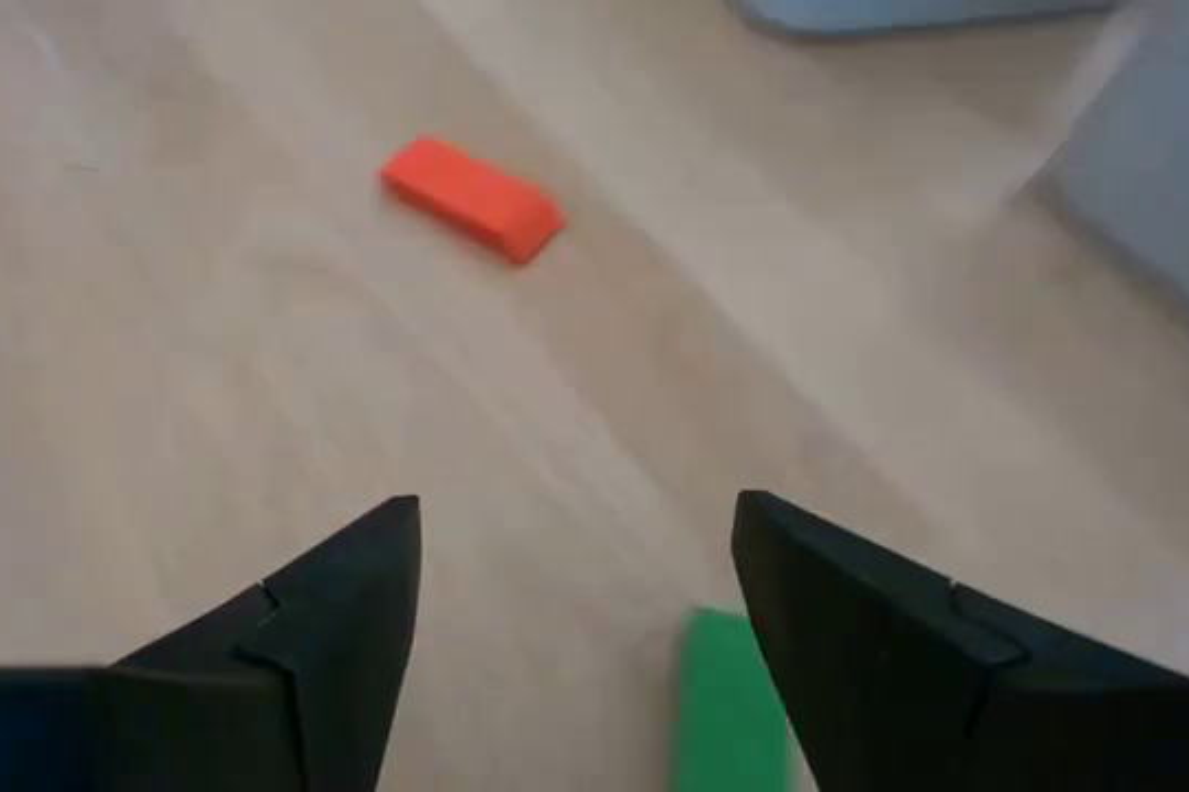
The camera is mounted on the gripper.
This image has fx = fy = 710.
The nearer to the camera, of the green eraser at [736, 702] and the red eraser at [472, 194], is the green eraser.
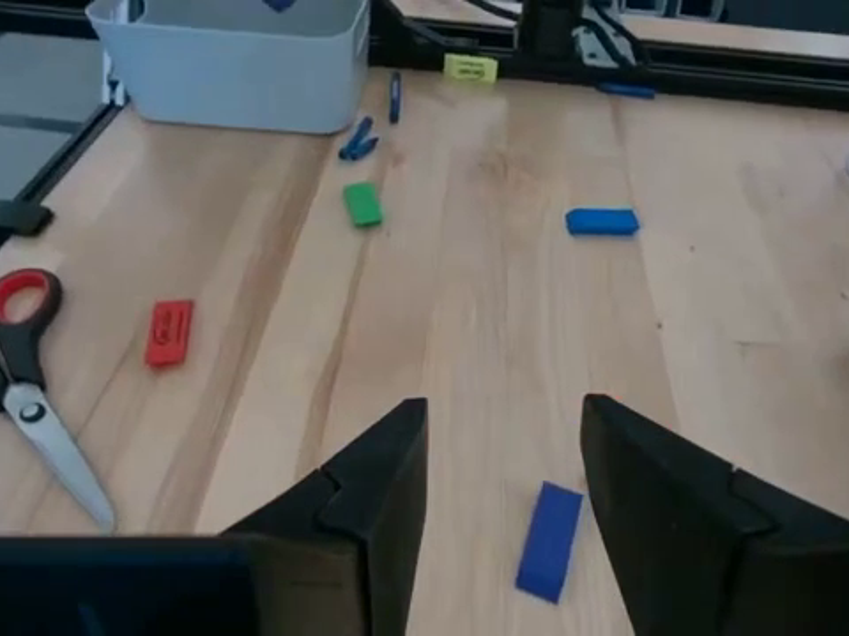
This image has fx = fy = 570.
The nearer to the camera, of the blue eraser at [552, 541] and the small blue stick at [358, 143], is the blue eraser.
